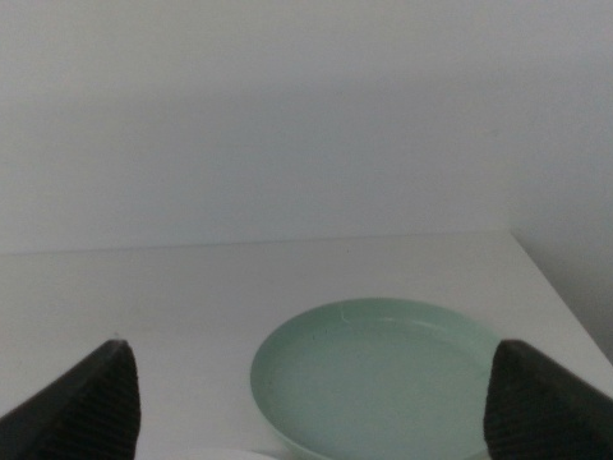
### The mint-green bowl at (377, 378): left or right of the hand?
right

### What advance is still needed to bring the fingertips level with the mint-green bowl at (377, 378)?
25.6 cm

